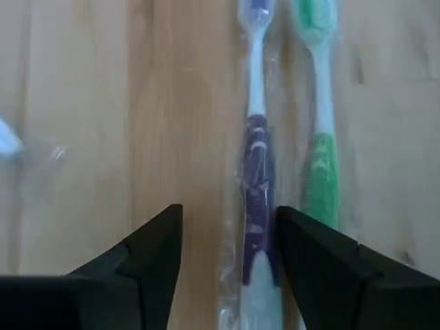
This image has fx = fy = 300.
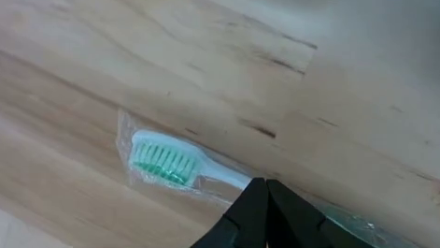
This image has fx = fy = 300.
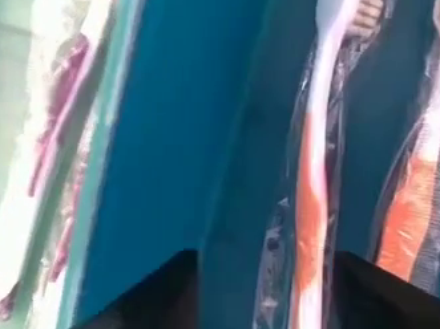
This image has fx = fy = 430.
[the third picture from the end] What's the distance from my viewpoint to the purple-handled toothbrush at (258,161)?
11.0 cm.
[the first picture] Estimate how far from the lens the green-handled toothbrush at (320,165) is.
11.1 cm.
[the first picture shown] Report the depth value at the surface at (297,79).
12.1 cm.
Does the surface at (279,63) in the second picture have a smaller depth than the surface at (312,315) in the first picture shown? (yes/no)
No.
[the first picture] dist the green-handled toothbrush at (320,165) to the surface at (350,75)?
4.0 cm.
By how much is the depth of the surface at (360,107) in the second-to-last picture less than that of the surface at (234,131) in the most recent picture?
2.6 cm.
